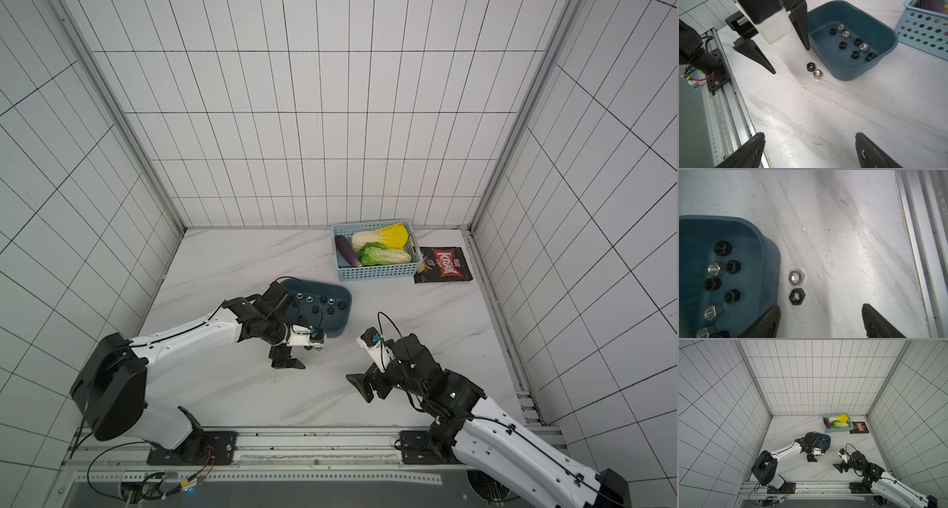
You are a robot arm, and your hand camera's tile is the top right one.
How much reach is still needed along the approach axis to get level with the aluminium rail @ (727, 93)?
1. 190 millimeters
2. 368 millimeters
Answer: 1
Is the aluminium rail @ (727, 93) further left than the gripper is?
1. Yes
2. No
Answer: 1
